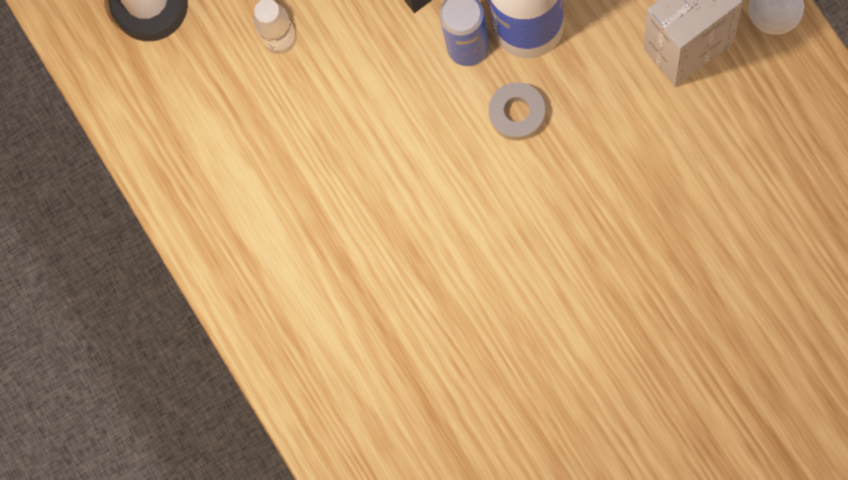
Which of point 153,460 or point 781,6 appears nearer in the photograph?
point 781,6

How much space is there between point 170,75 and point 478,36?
40.8 cm

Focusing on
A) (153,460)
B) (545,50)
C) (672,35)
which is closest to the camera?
(672,35)

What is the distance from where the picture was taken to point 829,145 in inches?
96.33

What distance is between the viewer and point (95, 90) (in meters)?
2.54

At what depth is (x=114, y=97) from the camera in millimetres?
2535

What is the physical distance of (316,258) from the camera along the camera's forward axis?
97.23 inches

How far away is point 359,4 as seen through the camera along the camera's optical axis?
2.53 metres

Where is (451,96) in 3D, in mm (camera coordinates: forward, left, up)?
(2499, -34, 179)

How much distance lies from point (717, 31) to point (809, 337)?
382 millimetres

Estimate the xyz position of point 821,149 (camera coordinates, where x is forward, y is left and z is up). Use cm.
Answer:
(244.7, -48.5, 11.0)

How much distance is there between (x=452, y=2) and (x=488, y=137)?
0.19 m

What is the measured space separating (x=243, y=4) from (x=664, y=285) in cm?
64.1

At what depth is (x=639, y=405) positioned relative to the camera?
2.40m

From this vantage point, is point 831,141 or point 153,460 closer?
point 831,141

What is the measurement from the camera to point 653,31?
2383 millimetres

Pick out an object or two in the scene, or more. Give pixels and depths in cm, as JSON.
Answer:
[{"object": "box", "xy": [689, 34], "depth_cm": 232.4}, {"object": "bottle", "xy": [274, 27], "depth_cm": 244.5}]

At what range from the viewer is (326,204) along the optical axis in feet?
8.15
